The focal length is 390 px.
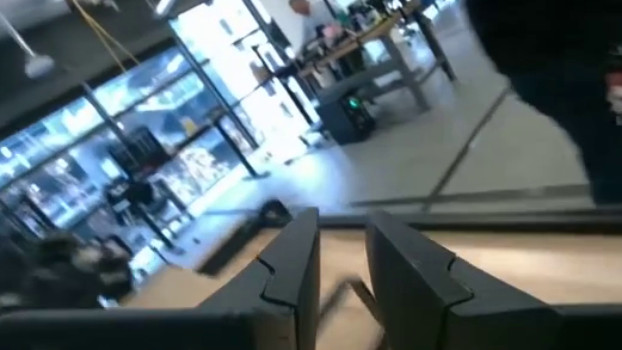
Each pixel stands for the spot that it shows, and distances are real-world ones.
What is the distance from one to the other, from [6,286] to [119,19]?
16.223 ft

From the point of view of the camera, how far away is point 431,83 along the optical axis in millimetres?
4086

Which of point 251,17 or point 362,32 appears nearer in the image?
point 362,32

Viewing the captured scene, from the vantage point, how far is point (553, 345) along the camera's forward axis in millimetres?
41

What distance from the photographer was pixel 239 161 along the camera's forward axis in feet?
17.236

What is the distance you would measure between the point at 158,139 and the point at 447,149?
11.368 feet

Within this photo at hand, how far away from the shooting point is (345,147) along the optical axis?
4140mm

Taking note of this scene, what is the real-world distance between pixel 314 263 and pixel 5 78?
5210mm

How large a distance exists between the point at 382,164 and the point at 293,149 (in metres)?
2.193

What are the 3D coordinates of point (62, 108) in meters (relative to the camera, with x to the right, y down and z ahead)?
(-2.752, -0.742, 4.273)

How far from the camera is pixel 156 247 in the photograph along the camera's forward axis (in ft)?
15.523

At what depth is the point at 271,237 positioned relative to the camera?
2.631 feet

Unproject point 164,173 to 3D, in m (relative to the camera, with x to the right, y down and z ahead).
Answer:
(-1.797, -0.018, 4.782)

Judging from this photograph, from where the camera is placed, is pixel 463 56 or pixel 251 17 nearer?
pixel 463 56

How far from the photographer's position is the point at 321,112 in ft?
13.646

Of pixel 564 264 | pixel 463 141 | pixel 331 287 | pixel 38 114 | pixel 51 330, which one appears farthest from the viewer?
pixel 38 114

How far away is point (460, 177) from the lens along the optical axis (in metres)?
2.388

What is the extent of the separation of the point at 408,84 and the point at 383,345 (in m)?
3.534

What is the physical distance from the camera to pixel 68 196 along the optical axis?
427.3 cm

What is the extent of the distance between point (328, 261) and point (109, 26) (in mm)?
5013

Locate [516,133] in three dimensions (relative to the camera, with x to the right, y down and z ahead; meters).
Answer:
(1.289, -0.263, 2.412)

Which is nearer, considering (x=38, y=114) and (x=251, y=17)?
(x=38, y=114)

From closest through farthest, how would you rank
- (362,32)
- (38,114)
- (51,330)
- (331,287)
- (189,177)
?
(51,330) < (331,287) < (362,32) < (38,114) < (189,177)
